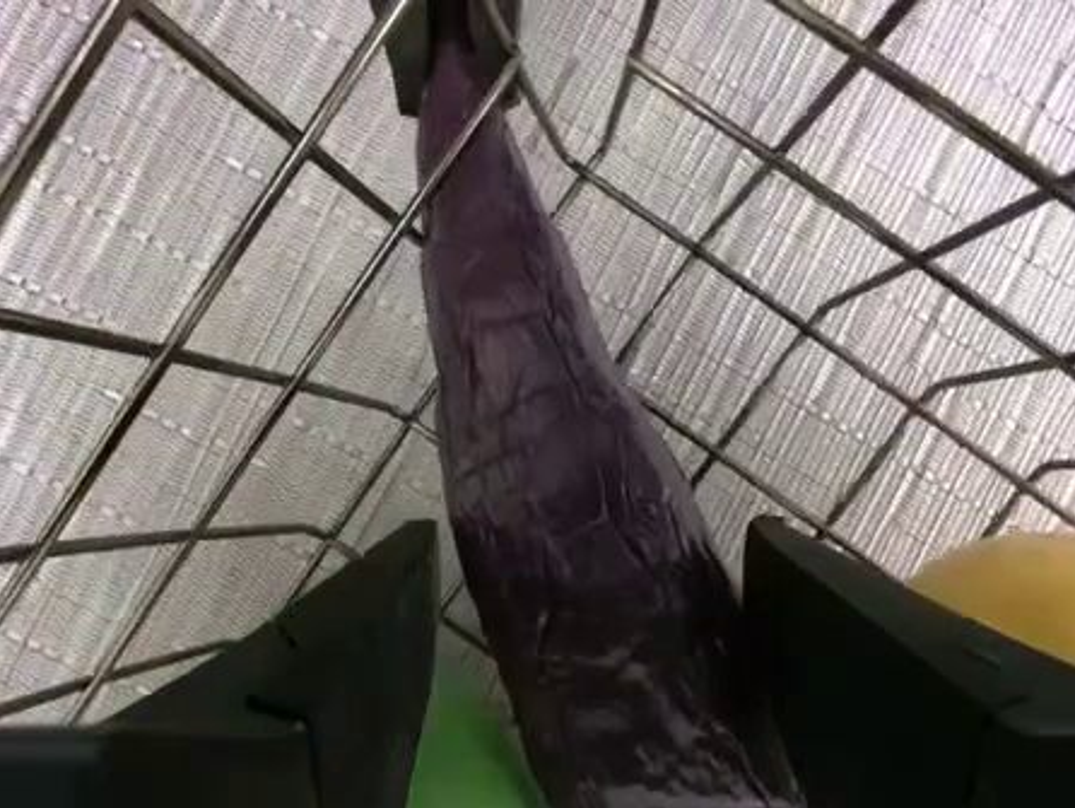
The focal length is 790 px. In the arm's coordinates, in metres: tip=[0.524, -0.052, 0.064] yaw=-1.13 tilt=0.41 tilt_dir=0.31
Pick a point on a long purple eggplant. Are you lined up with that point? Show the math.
Long purple eggplant: at (598, 587)
Spot straight below the gripper: (608, 560)
Offset right in the image ≈ -0.003 m
Offset up in the image ≈ -0.001 m
Image right, in the arm's axes = (cos(yaw), sin(yaw)) = (cos(-1.13), sin(-1.13)) = (0.427, -0.904)
Image up, in the arm's axes = (-sin(yaw), cos(yaw)) = (0.904, 0.427)
Move = offset right × image right + offset up × image up = -0.003 × (0.427, -0.904) + (-0.001) × (0.904, 0.427) = (-0.002, 0.002) m
New position = tip + move = (0.524, -0.052) + (-0.002, 0.002) = (0.522, -0.050) m
Distance to move = √((-0.002)² + 0.002²) = 0.003 m
Lined up (within 0.02 m)? 0.003 < 0.02, so yes
